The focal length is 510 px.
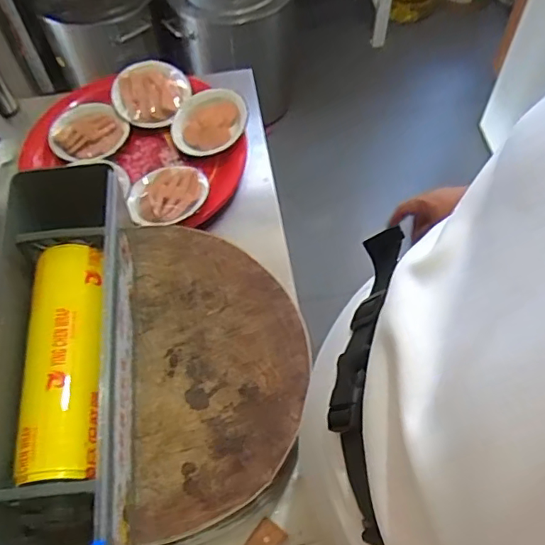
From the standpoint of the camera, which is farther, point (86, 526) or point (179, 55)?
point (179, 55)

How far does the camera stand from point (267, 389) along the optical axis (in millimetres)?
597

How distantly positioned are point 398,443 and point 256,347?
37.1 centimetres

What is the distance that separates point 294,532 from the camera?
1.899 feet

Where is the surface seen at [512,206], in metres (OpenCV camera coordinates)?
(0.123, -0.031, 0.276)

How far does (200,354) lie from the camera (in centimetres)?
62.7

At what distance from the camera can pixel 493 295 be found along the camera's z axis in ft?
0.828

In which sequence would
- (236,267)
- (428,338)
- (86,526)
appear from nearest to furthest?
(428,338) → (86,526) → (236,267)

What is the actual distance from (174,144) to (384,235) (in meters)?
0.630

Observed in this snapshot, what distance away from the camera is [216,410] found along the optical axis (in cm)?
58.3

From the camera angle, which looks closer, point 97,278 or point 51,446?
point 51,446

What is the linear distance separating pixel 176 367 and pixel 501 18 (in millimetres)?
2568

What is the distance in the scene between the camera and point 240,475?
21.30 inches

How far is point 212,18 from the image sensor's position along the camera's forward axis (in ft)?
6.100

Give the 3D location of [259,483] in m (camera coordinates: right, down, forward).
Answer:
(-0.015, 0.236, 0.535)

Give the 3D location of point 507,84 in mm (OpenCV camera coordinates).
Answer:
(804, -616, 1912)

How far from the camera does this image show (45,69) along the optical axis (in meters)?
2.030

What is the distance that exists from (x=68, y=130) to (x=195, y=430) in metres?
0.610

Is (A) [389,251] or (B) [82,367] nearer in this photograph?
(A) [389,251]

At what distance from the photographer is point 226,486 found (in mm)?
535

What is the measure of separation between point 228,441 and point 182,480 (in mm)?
67

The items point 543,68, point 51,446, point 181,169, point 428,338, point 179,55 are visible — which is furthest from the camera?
point 179,55
